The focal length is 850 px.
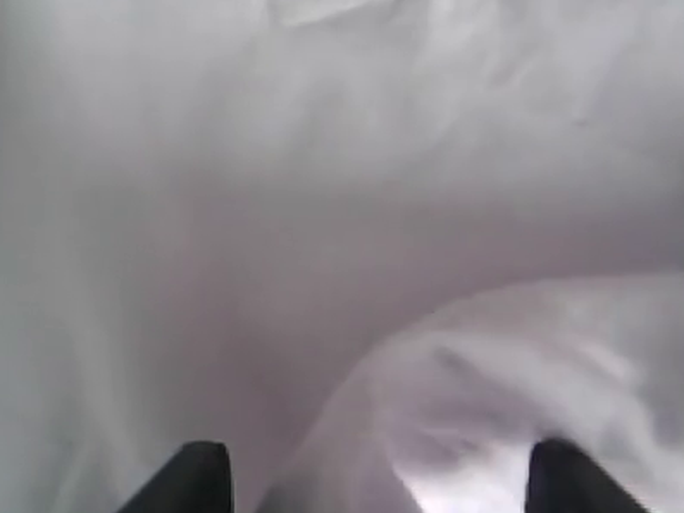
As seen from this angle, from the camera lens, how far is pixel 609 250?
17.0 cm

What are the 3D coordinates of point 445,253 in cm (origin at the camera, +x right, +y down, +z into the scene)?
(2.1, -0.1, 17.4)

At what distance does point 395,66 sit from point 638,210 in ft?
0.192

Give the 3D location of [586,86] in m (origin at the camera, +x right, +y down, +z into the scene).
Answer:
(0.050, -0.035, 0.174)

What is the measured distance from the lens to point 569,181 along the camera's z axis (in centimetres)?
17.3

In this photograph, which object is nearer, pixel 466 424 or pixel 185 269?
pixel 466 424

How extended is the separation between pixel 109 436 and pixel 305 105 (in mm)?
81

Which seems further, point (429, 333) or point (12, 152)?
point (12, 152)

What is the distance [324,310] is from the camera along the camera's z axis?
17.6 centimetres

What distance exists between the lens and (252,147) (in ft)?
0.596

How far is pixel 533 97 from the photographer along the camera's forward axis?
175 mm

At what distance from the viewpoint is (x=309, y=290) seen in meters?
0.177

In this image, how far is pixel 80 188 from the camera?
185 mm

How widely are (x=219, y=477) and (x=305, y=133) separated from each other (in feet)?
0.299

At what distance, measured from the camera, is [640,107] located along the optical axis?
172mm

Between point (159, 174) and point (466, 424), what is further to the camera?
point (159, 174)

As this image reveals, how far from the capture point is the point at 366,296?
0.175 metres

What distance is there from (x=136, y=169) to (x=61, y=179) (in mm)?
17

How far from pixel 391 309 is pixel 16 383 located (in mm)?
81

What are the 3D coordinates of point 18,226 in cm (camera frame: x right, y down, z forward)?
(-6.9, -0.6, 18.6)

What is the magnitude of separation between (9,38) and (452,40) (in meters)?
0.097
